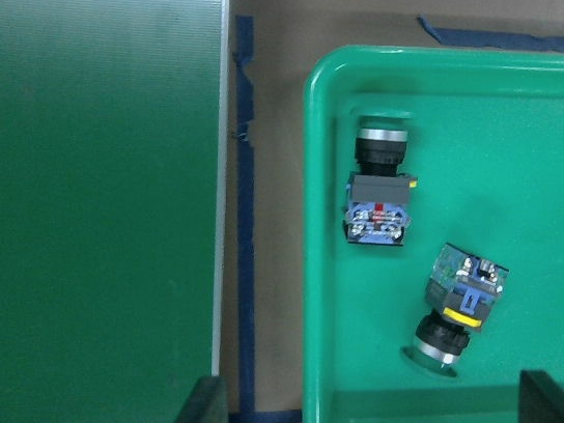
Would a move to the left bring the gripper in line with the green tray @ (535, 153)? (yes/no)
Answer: no
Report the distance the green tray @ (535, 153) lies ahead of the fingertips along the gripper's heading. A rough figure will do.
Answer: 0.16 meters.
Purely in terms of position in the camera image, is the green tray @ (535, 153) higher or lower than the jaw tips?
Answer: Higher.
